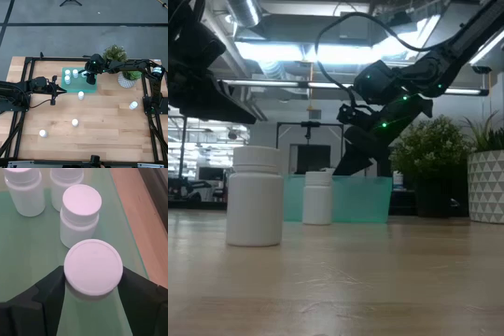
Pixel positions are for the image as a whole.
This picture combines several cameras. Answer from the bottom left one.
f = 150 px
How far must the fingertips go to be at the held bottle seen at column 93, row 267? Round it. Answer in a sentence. The straight-line distance between the gripper tips and the held bottle seen at column 93, row 267 is 2 centimeters.
